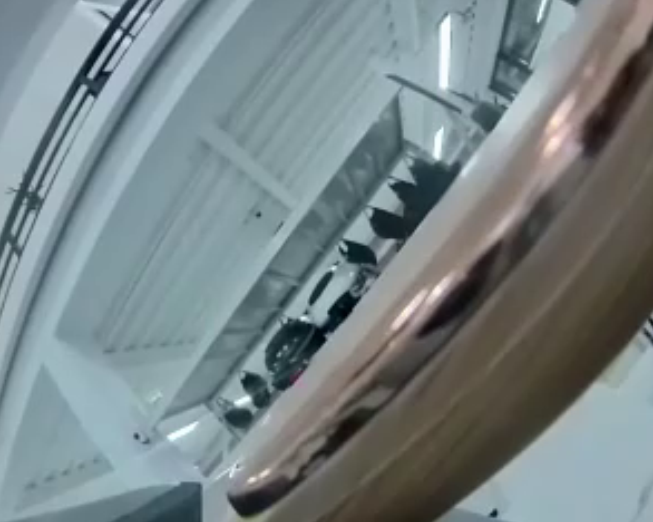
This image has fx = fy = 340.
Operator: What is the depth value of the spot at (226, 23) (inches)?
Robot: That's 59.0 in.
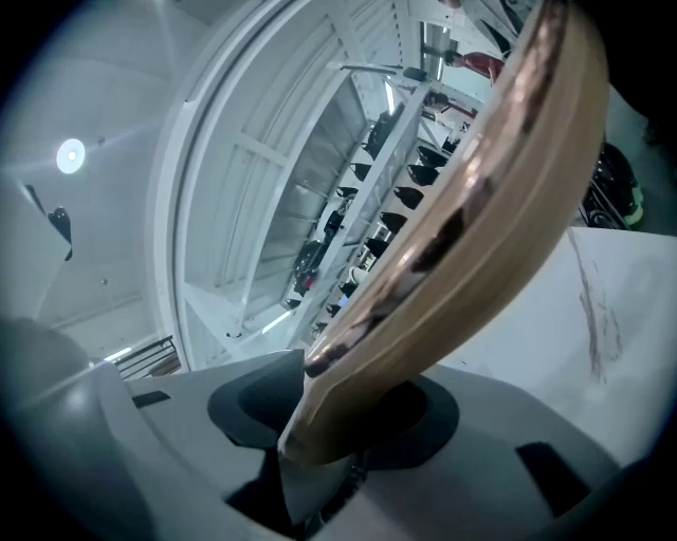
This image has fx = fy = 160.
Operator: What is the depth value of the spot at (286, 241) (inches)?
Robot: That's 47.6 in.
